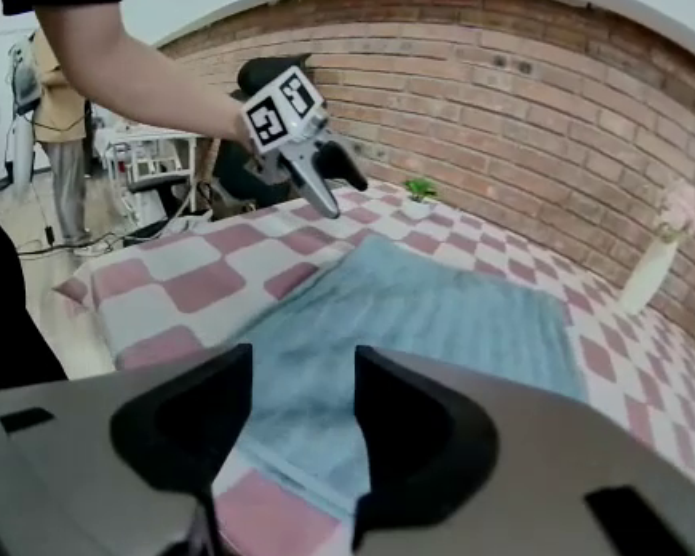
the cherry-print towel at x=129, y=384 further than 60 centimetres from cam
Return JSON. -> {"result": null}
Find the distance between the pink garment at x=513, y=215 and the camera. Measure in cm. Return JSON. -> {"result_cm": null}
